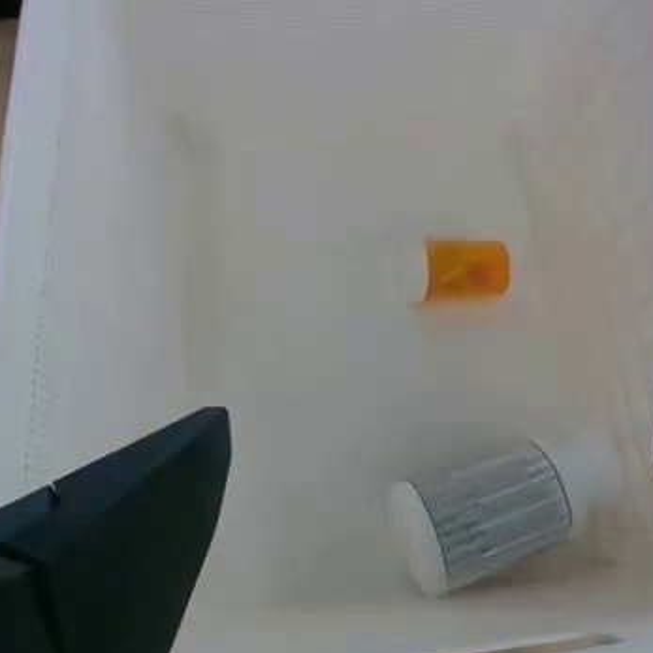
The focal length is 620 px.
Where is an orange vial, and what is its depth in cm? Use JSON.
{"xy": [461, 268], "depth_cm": 40.9}
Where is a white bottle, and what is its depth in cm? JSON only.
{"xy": [486, 509], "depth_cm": 31.8}
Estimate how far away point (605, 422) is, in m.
0.375
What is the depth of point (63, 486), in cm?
7.4
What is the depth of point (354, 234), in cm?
41.4
